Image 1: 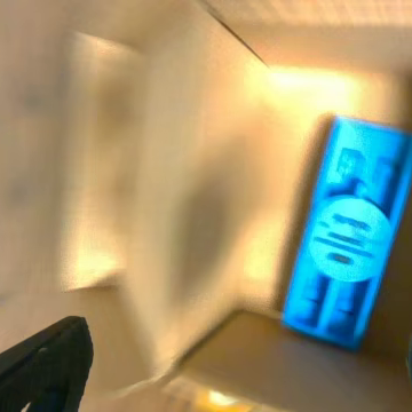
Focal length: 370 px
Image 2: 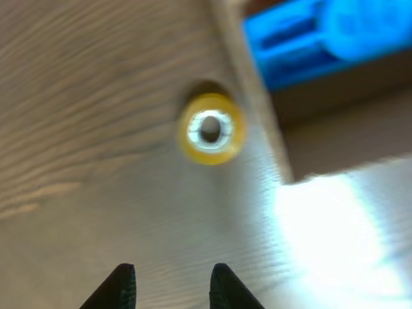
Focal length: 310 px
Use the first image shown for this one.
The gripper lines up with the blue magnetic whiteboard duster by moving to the right.
